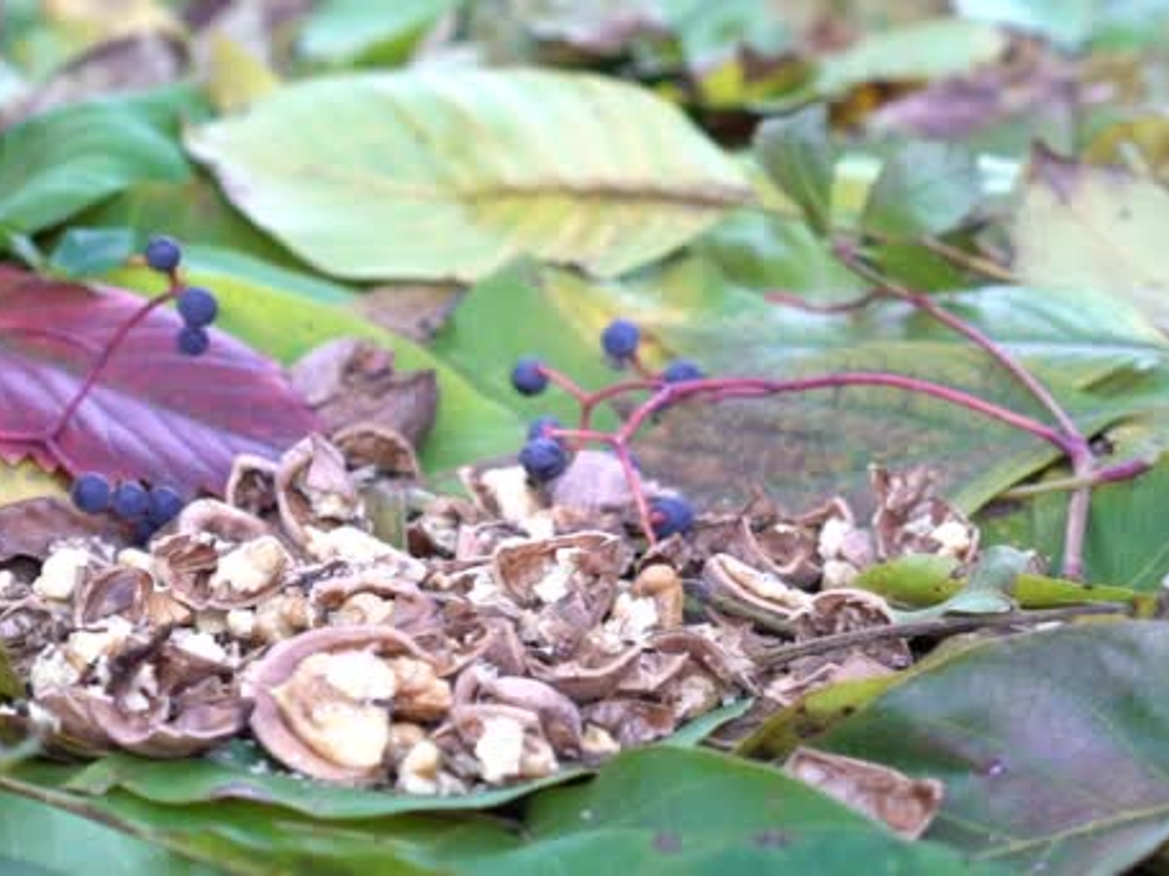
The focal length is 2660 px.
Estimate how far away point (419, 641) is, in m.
0.576
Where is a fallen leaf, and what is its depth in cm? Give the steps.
Location: (467, 172)
Edge pixels: (196, 157), (739, 178)
Size in the image = √((739 − 196)² + (178 − 157)²) = 543 px
Actual size ≈ 17.2 cm
Depth = focal length × actual size ÷ size in the image = 2660 × 17.2 ÷ 543 = 84.3 cm
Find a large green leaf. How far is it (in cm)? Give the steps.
Location: (319, 797)
Edge pixels: (67, 787), (744, 710)
Size in the image = √((744 − 67)² + (787 − 710)²) = 681 px
Actual size ≈ 13.9 cm
Depth = focal length × actual size ÷ size in the image = 2660 × 13.9 ÷ 681 = 54.3 cm
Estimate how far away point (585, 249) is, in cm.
81.4
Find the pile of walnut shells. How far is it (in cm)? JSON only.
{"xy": [421, 621], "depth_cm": 58.2}
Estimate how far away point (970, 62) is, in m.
0.991
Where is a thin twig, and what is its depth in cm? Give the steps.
Location: (929, 631)
Edge pixels: (754, 654), (1124, 608)
Size in the image = √((1124 − 754)² + (654 − 608)²) = 373 px
Actual size ≈ 8.1 cm
Depth = focal length × actual size ÷ size in the image = 2660 × 8.1 ÷ 373 = 57.8 cm
